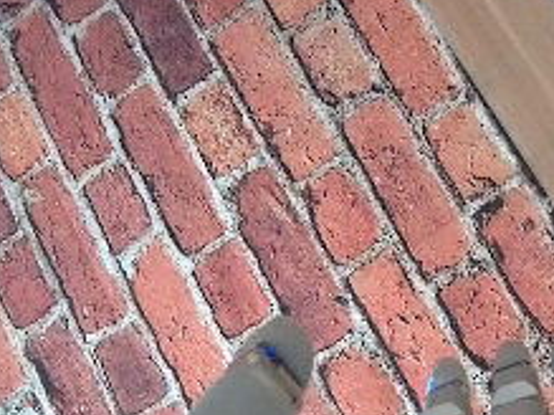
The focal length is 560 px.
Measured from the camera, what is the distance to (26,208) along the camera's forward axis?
0.723 metres

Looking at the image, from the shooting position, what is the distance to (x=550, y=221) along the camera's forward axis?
0.496 m

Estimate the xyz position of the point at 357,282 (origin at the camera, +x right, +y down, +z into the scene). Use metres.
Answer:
(0.082, 0.068, 0.557)

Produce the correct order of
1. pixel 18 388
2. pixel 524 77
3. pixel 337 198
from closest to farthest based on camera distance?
pixel 524 77
pixel 337 198
pixel 18 388

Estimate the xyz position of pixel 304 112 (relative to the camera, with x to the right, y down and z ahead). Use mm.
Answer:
(34, -88, 613)

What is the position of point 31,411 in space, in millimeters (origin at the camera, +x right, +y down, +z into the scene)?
(-254, 207, 677)

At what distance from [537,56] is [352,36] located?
0.287 meters

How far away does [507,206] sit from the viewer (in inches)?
20.23

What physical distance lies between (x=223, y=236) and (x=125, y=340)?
0.147m

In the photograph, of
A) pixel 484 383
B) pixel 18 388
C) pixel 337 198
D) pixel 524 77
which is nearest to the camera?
pixel 524 77

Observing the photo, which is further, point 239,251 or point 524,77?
point 239,251

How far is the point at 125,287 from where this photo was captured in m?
0.658

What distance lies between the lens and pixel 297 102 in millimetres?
618

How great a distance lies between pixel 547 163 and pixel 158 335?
16.72 inches

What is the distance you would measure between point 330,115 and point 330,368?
9.38 inches

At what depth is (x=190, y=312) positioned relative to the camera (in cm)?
62.1

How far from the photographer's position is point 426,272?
1.747 feet

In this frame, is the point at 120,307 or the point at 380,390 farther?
the point at 120,307

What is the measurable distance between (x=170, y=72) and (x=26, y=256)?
0.807 ft

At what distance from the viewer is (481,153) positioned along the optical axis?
1.750ft

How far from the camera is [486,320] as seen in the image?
0.501 meters

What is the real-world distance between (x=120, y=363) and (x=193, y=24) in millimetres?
344

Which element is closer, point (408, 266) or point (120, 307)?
point (408, 266)
